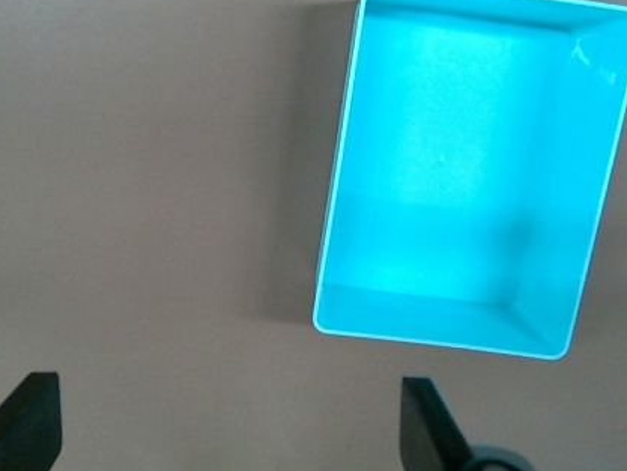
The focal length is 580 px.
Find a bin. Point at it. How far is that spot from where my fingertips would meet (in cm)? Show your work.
Where the fingertips would meet: at (236, 387), depth: about 16.4 cm
Bin: at (474, 331), depth: about 57.6 cm
Ahead = object depth - fingertip depth = 57.6 - 16.4 = 41.2 cm
Right of the fingertips: about 20.9 cm
Down from the fingertips: about 9.5 cm
Total distance = sqrt(ahead^2 + right^2 + down^2) = sqrt(41.2^2 + 20.9^2 + 9.5^2) = 47.2 cm
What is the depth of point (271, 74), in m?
0.595
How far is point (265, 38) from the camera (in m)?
0.589
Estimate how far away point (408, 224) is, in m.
0.626
